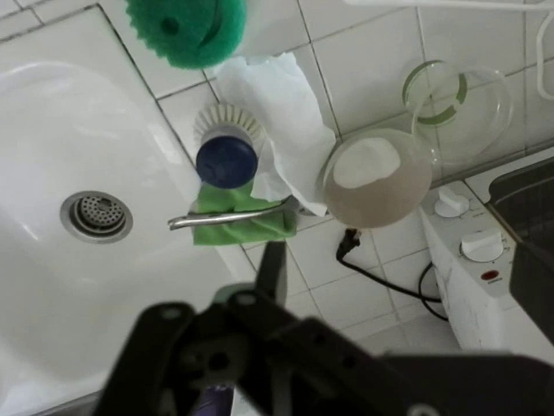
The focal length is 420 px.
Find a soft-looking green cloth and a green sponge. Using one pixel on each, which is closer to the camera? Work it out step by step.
Soft-looking green cloth: pixel (274, 226), depth ~ 51.9 cm
Green sponge: pixel (190, 29), depth ~ 37.1 cm
Compare the depths: 37.1 < 51.9
Closer: green sponge
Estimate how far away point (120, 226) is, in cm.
76.8
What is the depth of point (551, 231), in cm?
43.3
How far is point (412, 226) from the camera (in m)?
0.59
